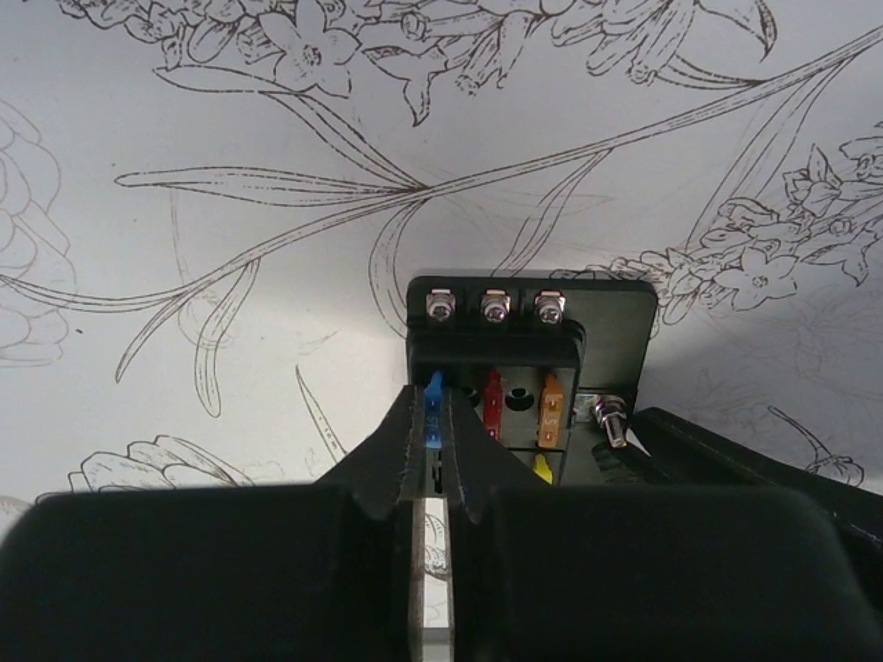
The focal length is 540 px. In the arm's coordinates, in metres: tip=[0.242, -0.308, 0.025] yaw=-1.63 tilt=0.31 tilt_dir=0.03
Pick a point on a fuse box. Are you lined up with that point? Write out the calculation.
Fuse box: at (607, 315)
Where the gripper would land: (424, 350)
Gap right in the image ≈ 0.053 m
Gap up in the image ≈ 0.017 m
Image right, in the arm's axes = (cos(yaw), sin(yaw)) = (cos(-1.63), sin(-1.63)) = (-0.059, -0.998)
Image up, in the arm's axes = (-sin(yaw), cos(yaw)) = (0.998, -0.059)
Move = gap right · image right + gap up · image up = 0.053 · (-0.059, -0.998) + 0.017 · (0.998, -0.059) = (0.014, -0.054) m
New position = tip + move = (0.242, -0.308) + (0.014, -0.054) = (0.256, -0.362) m
Distance to move = √(0.014² + (-0.054)²) = 0.056 m
Lined up (within 0.02 m)? 0.056 ≥ 0.02, so no
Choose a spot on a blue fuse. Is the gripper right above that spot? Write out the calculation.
Blue fuse: at (435, 395)
Where the gripper would land: (424, 350)
Gap right in the image ≈ 0.005 m
Gap up in the image ≈ 0.006 m, ignoring height (the point only appears below the landing spot because of the viewpoint)
Image right, in the arm's axes = (cos(yaw), sin(yaw)) = (cos(-1.63), sin(-1.63)) = (-0.059, -0.998)
Image up, in the arm's axes = (-sin(yaw), cos(yaw)) = (0.998, -0.059)
Move = gap right · image right + gap up · image up = 0.005 · (-0.059, -0.998) + 0.006 · (0.998, -0.059) = (0.006, -0.005) m
New position = tip + move = (0.242, -0.308) + (0.006, -0.005) = (0.248, -0.313) m
Distance to move = √(0.006² + (-0.005)²) = 0.008 m
Lined up (within 0.02 m)? 0.008 < 0.02, so yes
